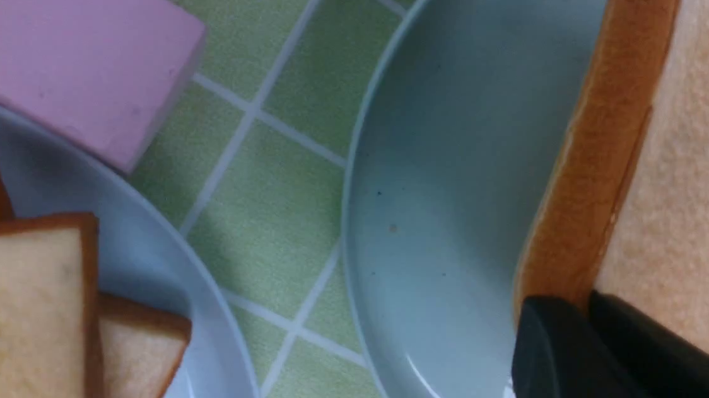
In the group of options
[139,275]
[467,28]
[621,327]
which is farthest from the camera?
[467,28]

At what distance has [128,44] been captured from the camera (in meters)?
0.118

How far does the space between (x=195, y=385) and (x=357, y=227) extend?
60 millimetres

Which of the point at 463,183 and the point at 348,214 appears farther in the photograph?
the point at 463,183

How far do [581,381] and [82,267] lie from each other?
0.278 ft

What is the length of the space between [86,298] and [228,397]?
0.058 m

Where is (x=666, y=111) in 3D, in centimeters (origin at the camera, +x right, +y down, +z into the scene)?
(7.8, -2.2, 14.5)

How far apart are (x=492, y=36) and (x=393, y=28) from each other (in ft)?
0.104

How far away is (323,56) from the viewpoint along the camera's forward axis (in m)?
0.165

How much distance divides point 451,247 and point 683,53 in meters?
0.080

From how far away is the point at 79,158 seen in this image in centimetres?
12.4

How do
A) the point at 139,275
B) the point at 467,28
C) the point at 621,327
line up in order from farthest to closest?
the point at 467,28 → the point at 139,275 → the point at 621,327

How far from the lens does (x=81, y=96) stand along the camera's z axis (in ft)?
0.377

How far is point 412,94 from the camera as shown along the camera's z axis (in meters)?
0.168

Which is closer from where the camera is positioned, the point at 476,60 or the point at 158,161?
the point at 158,161

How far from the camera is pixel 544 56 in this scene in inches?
7.21

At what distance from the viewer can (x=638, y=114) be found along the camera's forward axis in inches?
4.30

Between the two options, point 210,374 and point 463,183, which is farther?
point 463,183

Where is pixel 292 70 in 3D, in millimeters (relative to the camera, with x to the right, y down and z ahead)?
(-18, -37, 163)

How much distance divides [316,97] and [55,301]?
90mm

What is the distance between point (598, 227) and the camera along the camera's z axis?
0.357 ft

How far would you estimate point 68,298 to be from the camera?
0.101m

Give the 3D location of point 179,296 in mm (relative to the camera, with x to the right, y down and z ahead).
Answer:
(-44, 25, 144)
